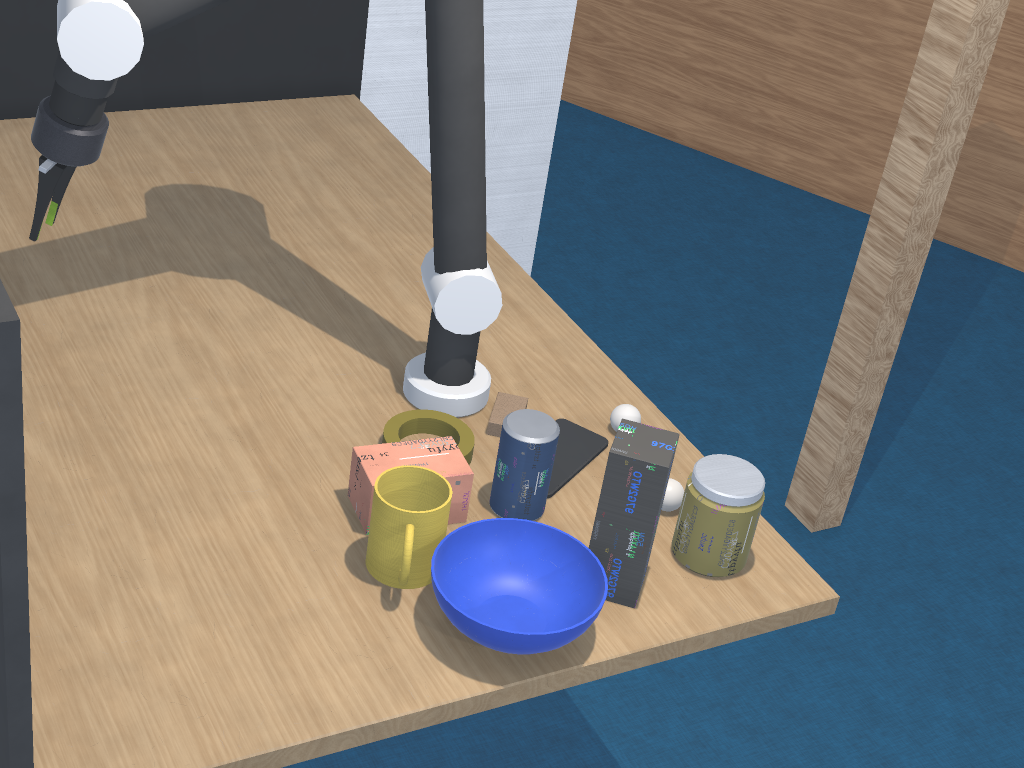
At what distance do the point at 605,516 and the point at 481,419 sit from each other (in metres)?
0.363

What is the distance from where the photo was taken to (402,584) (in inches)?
66.28

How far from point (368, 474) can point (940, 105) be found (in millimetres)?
1487

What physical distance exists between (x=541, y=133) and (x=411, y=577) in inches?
74.67

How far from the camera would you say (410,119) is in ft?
10.722

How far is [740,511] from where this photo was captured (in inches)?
69.40

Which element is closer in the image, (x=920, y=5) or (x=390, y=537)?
(x=390, y=537)

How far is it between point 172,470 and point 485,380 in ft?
1.383

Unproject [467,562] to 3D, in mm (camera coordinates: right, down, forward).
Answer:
(-49, 195, 1734)

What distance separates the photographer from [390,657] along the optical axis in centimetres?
163.2

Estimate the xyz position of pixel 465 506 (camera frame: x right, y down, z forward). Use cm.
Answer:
(-5.4, 14.1, 182.3)

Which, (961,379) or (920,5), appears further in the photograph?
(920,5)

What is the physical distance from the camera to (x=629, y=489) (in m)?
1.673

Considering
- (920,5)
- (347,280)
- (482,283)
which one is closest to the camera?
(482,283)

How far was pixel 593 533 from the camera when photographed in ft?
5.623

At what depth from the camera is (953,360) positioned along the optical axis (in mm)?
3995

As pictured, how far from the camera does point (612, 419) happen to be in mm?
2021
